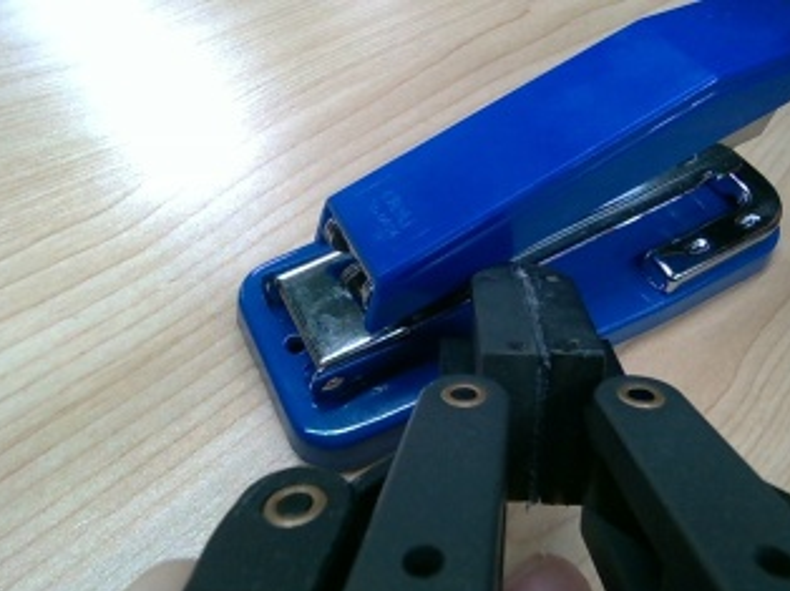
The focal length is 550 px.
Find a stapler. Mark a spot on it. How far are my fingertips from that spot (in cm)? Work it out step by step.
Where the fingertips would meet: pixel (511, 311), depth ≈ 11.2 cm
Stapler: pixel (582, 182), depth ≈ 9.8 cm
Forward = object depth − fingertip depth = 9.8 − 11.2 = -1.4 cm
Right of the fingertips ≈ 1.2 cm
Down from the fingertips ≈ -2.3 cm
Distance = √(forward² + right² + down²) = √((-1.4)² + 1.2² + (-2.3)²) = 2.9 cm
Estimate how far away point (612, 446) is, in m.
0.049
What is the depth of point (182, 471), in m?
0.105
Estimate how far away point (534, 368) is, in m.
0.062
